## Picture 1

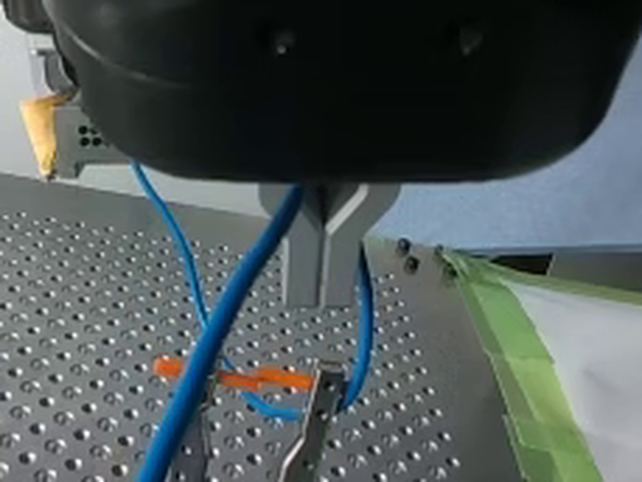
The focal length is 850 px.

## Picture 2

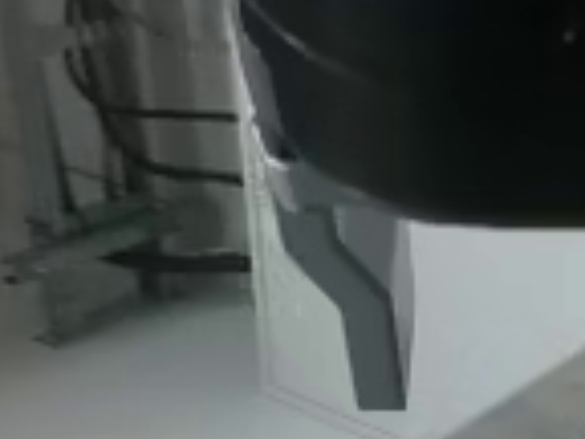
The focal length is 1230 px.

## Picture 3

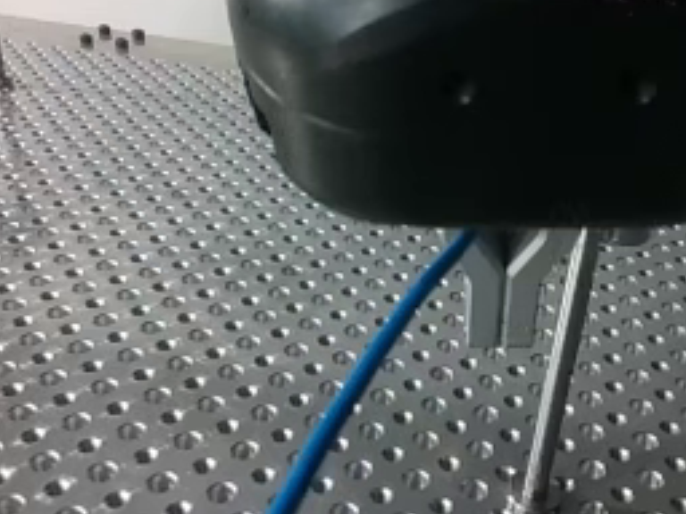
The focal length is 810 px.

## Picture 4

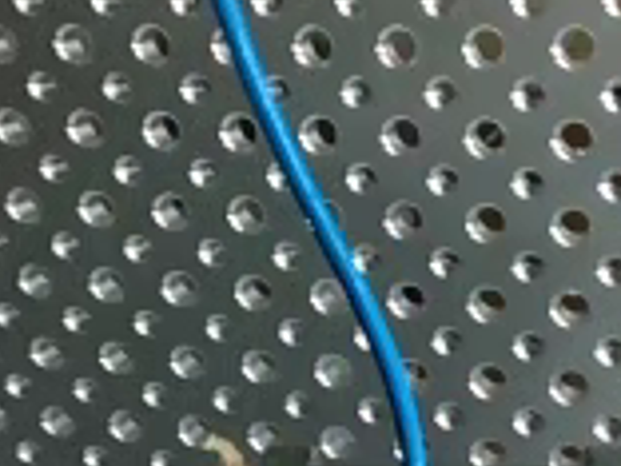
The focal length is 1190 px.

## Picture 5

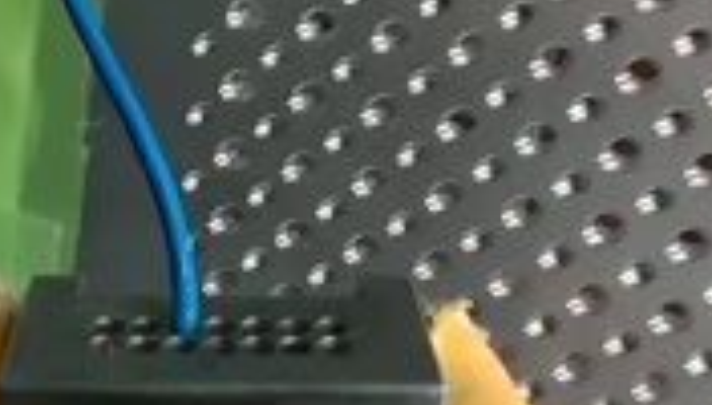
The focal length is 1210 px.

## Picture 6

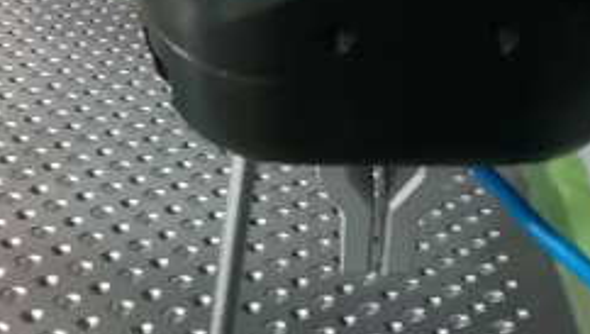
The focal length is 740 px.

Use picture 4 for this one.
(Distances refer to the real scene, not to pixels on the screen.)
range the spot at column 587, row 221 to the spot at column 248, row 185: 83 millimetres
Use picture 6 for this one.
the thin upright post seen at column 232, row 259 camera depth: 243 millimetres
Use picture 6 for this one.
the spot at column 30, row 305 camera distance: 280 millimetres
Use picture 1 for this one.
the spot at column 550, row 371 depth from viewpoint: 538 millimetres
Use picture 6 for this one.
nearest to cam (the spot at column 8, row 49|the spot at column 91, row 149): the spot at column 91, row 149
